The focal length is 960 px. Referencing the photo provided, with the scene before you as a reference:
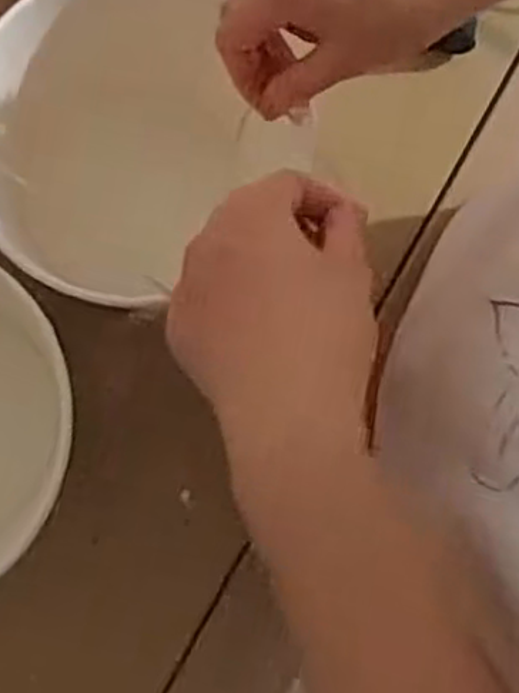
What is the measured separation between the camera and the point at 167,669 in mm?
551

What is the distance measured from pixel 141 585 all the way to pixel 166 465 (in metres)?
0.07

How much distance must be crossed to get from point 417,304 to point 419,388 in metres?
0.06

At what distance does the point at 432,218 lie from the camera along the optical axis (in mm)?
578

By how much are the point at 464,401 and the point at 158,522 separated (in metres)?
0.23

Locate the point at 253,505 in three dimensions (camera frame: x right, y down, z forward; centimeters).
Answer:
(-0.3, 5.1, 33.5)

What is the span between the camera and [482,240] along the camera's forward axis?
1.521 ft

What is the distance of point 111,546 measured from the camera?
0.57 metres

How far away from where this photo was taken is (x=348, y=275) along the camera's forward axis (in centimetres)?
34.9

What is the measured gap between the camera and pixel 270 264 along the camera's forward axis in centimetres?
34.8

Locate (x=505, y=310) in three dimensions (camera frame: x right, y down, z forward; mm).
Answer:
(94, -16, 389)

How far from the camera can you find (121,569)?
1.852 feet

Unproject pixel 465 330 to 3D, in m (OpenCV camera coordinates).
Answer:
(0.086, -0.009, 0.424)

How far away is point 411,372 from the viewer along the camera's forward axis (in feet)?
1.59

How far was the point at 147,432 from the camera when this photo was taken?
1.899 ft
